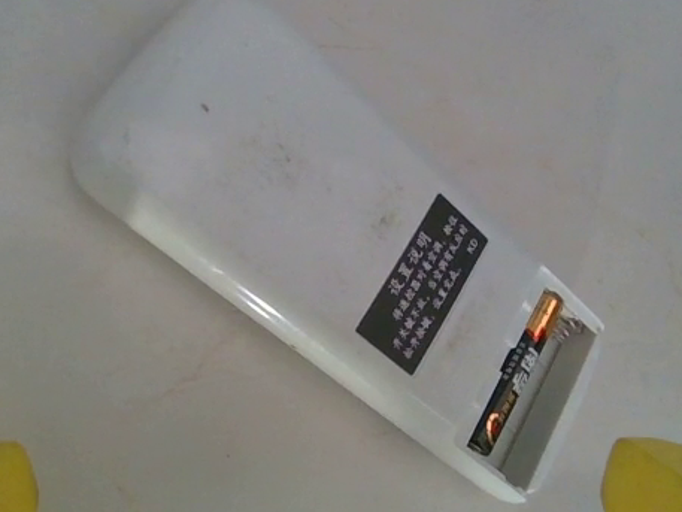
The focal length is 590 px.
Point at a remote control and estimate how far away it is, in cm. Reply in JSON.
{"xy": [263, 178], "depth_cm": 11.2}
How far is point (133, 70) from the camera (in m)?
0.11
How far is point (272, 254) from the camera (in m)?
0.11
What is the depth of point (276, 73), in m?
0.12
